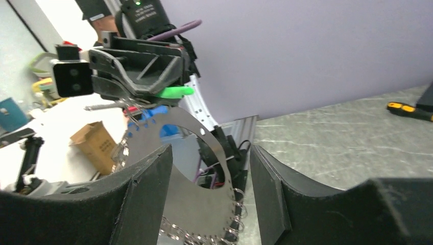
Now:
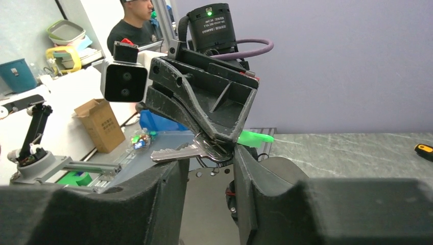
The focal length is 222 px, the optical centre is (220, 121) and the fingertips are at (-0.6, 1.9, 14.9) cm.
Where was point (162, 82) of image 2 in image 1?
[102, 69]
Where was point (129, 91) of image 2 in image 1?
[80, 85]
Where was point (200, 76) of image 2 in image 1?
[132, 57]
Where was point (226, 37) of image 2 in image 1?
[158, 22]
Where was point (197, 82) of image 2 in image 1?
[131, 63]
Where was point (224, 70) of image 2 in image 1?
[151, 47]
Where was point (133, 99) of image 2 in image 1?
[86, 92]
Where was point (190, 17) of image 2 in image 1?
[123, 9]
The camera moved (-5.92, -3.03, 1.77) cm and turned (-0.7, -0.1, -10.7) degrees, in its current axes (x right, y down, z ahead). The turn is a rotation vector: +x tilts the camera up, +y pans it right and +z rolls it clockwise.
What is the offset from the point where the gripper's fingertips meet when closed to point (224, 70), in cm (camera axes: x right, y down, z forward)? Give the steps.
Same point in image 1: (151, 47)
Lens distortion: small
Corrected for the turn = (151, 47) rotated by (0.7, 0.1, 10.7) degrees = (166, 32)
Shift in x = 166 - 224 = -58 px
Pixels from centre = 166 - 220 = -54 px
Depth = (focal length * move right - pixels from centre * move ahead) / shift = (222 * (-5.92) - (-54) * 1.77) / (-58) = (-1314.24 - (-95.58)) / (-58) = -1218.66 / (-58) = 21.0 cm
Right of the camera = (x - centre x) * depth / focal length = (224 - 220) * 21.0 / 222 = 0.4 cm
Down from the camera = (y - centre y) * depth / focal length = (70 - 121) * 21.0 / 222 = -4.8 cm
Offset = (right, down, depth) - fingertips = (0.4, -4.8, 21.0) - (-0.6, 1.9, 14.9) = (1.0, -6.7, 6.1) cm
Between the fingers? no
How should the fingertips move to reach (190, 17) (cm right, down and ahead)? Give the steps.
Same point in image 1: (123, 9)
Lens distortion: small
Corrected for the turn = (123, 9) rotated by (0.7, 0.1, 10.7) degrees = (146, -11)
Shift in x = 146 - 190 = -44 px
Pixels from centre = 146 - 220 = -74 px
Depth = (focal length * move right - pixels from centre * move ahead) / shift = (222 * (-5.92) - (-74) * 1.77) / (-44) = (-1314.24 - (-130.98)) / (-44) = -1183.26 / (-44) = 26.9 cm
Right of the camera = (x - centre x) * depth / focal length = (190 - 220) * 26.9 / 222 = -3.6 cm
Down from the camera = (y - centre y) * depth / focal length = (17 - 121) * 26.9 / 222 = -12.6 cm
Offset = (right, down, depth) - fingertips = (-3.6, -12.6, 26.9) - (-0.6, 1.9, 14.9) = (-3.0, -14.5, 12.0) cm
Between the fingers? no
